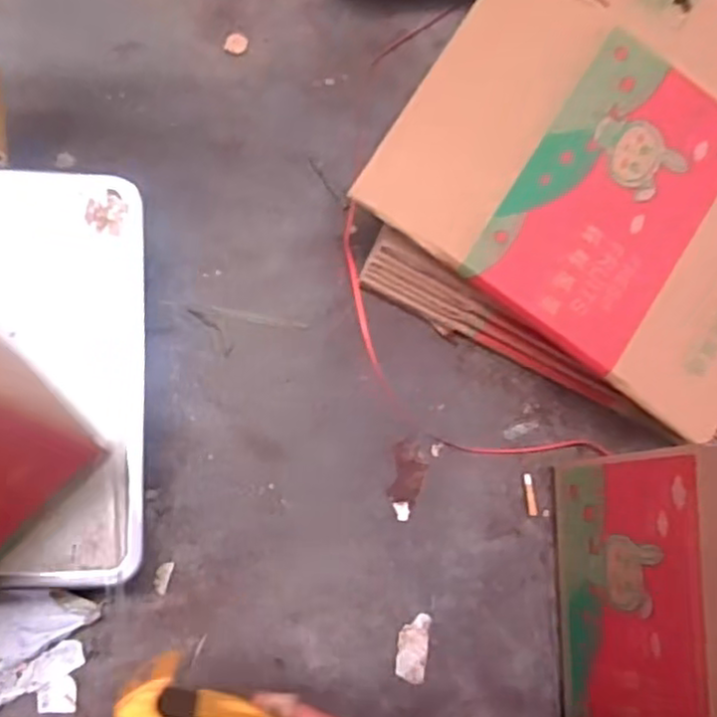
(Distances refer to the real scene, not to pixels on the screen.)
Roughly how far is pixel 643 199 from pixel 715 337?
0.480 feet

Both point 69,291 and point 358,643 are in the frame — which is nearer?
point 69,291

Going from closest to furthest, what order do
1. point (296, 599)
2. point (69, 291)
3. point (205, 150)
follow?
point (69, 291) → point (296, 599) → point (205, 150)

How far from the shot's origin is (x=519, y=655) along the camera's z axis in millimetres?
697

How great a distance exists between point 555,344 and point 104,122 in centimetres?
48.1

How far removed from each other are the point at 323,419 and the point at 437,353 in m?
0.14

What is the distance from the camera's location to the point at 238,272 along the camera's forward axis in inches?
27.32

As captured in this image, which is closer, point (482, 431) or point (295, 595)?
point (295, 595)

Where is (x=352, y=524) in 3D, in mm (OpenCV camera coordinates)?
(-8, 167, 676)

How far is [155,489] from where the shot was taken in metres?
0.62

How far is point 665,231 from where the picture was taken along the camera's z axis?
2.409 ft

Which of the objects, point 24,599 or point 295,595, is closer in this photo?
point 24,599

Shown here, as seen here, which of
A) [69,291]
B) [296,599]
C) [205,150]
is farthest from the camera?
[205,150]

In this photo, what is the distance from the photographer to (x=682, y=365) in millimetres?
731

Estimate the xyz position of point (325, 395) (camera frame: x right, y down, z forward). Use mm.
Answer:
(-36, 41, 697)

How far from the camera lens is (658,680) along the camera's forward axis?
56.8 centimetres

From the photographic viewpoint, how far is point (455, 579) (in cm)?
69.2

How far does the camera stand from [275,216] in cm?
72.4

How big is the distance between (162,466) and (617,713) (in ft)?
1.51

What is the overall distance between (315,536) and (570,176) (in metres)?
0.41

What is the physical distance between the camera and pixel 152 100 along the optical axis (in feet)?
2.32

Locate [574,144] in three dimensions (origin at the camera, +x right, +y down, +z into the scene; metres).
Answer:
(0.193, -0.190, 0.727)

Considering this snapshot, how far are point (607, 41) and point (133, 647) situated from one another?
2.382 ft
